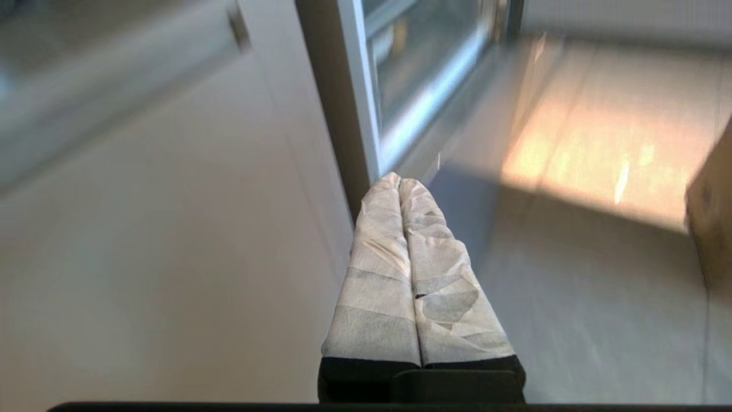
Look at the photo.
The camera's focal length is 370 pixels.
> So how far away from us is the surface at <563, 67> in this picture? A rough figure will do.
Approx. 2101 millimeters.
> how much behind the surface at <183, 282> is the surface at <626, 249>
A rough figure will do.
Approx. 967 millimeters.
> Quick check: how far is the surface at <527, 310> from the surface at <262, 221>? A rough figure will do.
Approx. 1066 millimeters.
> Which one's further back, the surface at <275, 352> or the surface at <262, 221>?
The surface at <275, 352>.
> Has the surface at <527, 310> got more than 2000 millimeters of space between it and the camera?
No.
> distance from the surface at <183, 282> to the surface at <678, 173>? A rough figure will do.
Approx. 1846 millimeters.
> Give the depth of the surface at <678, 173> relative to the camera. A rough figure will do.
Approx. 1486 millimeters.
